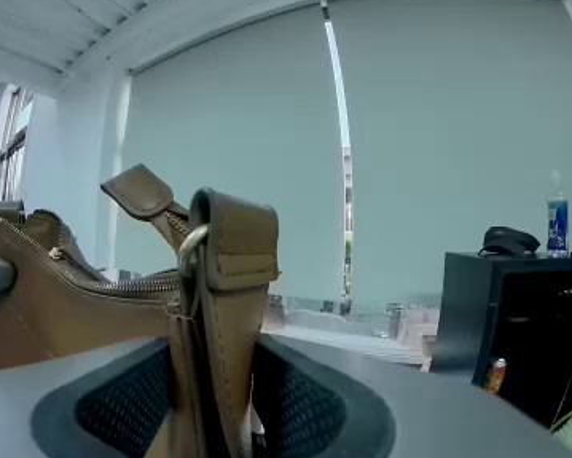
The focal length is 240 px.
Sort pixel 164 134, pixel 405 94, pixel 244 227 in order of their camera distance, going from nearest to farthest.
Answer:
pixel 244 227 < pixel 405 94 < pixel 164 134

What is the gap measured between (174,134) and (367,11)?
147.9 centimetres

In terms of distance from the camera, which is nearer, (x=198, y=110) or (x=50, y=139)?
(x=198, y=110)

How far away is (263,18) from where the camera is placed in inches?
51.48

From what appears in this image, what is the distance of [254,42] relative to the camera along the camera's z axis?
1327 mm

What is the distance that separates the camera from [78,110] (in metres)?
1.577

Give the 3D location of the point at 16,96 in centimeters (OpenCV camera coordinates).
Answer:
(-646.4, -337.3, 305.4)

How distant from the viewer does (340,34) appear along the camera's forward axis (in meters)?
1.193

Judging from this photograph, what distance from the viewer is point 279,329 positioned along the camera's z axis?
169.5 centimetres

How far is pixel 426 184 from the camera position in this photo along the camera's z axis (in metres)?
1.107

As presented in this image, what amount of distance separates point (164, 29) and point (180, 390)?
2.182 meters

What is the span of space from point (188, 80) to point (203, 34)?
37.6cm

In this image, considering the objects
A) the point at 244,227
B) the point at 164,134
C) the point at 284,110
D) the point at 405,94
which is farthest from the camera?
the point at 164,134

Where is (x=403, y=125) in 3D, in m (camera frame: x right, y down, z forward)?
(0.599, -0.493, 1.129)

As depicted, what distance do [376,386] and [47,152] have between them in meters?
3.252

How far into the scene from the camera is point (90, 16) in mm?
1121

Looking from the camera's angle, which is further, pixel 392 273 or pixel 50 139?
pixel 50 139

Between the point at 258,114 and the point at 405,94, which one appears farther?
the point at 258,114

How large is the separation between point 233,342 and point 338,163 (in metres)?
1.234

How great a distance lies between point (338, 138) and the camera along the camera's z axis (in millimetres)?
1227

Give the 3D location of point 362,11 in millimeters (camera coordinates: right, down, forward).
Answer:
(534, -1254, 1151)

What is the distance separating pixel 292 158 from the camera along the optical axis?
1.287 metres

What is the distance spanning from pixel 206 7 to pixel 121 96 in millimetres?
1055
